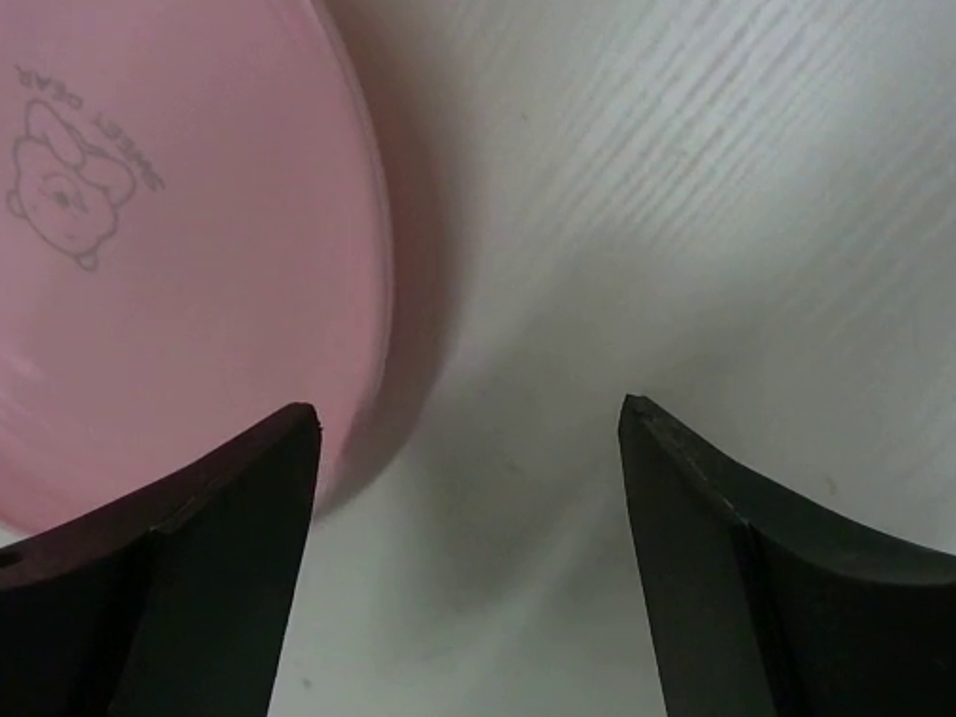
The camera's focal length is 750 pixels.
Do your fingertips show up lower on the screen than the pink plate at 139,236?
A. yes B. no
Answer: A.
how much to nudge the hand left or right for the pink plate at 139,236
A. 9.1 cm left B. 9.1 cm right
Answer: A.
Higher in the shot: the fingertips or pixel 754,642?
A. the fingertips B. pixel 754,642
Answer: A.
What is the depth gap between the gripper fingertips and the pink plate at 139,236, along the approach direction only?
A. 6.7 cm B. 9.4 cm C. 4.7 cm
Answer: A.
